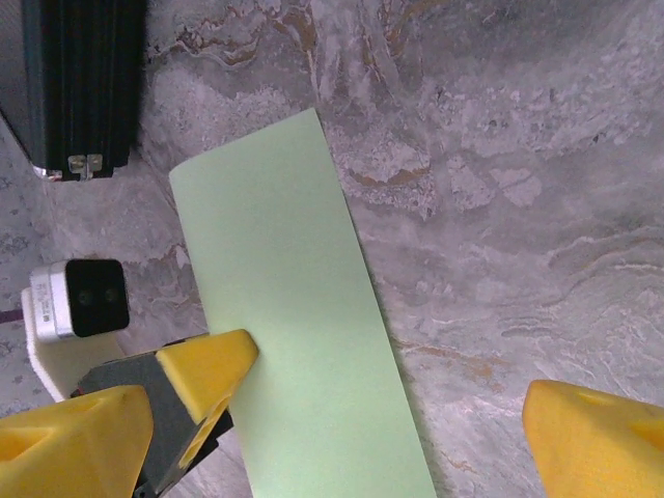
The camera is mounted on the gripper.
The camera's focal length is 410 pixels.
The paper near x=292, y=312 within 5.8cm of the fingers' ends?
No
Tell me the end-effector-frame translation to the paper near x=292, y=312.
Left 2.2cm, down 4.6cm, forward 10.5cm
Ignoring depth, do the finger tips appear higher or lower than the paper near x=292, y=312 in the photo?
Lower
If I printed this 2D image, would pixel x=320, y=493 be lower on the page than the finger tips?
Yes
